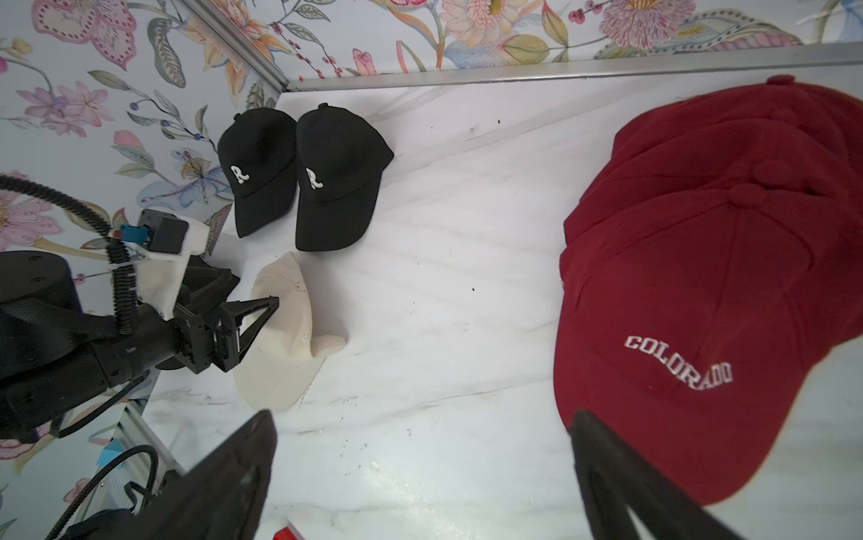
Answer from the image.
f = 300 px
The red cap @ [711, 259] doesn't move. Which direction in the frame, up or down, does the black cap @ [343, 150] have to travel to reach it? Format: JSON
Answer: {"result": "down"}
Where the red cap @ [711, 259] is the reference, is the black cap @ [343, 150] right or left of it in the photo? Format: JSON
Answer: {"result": "left"}
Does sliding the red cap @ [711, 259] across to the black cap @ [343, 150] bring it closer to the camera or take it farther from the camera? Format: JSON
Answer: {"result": "farther"}
